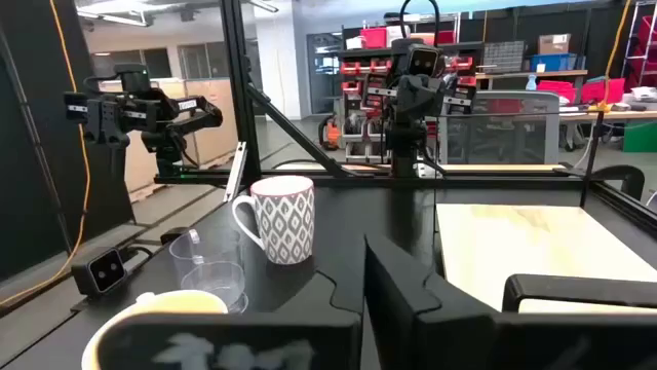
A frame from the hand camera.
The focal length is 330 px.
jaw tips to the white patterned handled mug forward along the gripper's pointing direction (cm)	28.6
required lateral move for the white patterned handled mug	left
